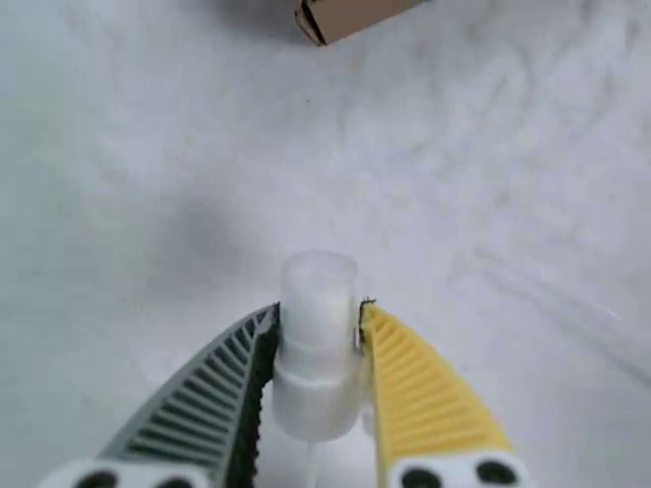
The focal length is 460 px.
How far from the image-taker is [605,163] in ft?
0.599

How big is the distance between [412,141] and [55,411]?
0.700 ft

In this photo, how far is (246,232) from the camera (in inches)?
8.01

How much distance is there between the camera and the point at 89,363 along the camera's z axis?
0.725 feet

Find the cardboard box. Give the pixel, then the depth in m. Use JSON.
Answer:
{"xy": [346, 15], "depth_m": 0.177}

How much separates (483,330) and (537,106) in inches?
3.74

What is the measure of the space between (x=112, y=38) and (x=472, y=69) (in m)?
0.151

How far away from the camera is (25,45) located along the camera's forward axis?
0.200 m

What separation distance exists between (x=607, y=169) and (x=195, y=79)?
17.2cm

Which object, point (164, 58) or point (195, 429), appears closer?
point (195, 429)

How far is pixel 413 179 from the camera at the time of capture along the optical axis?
192 mm

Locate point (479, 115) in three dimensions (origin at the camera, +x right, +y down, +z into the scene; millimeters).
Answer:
(61, -52, 185)

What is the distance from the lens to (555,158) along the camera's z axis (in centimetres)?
18.4

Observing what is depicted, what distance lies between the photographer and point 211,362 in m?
0.106

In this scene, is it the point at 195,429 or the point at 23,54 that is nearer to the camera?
the point at 195,429

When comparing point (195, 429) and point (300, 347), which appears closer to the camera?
point (195, 429)

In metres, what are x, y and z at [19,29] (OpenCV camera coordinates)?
(-0.134, -0.094, 0.200)

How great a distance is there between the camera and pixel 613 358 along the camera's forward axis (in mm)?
195
